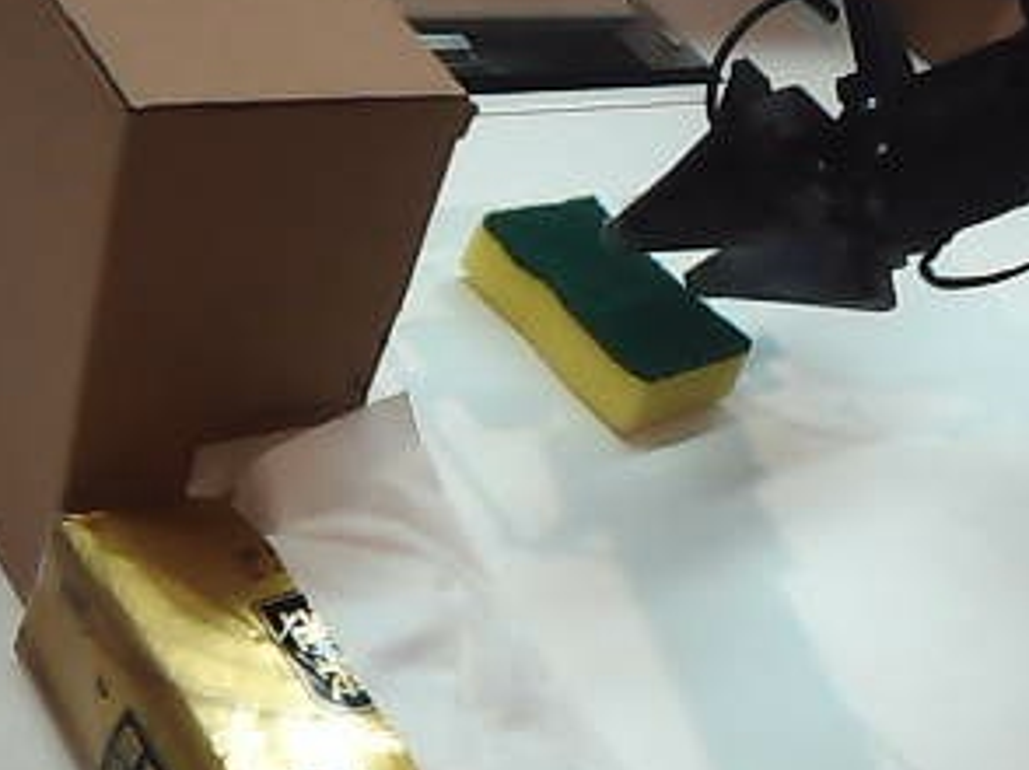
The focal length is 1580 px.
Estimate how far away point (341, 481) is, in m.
0.438
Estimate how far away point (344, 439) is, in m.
0.442
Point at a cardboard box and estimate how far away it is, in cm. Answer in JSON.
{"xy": [106, 138], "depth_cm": 34.2}
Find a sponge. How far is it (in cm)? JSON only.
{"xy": [603, 313], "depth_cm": 61.9}
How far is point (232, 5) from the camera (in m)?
0.371
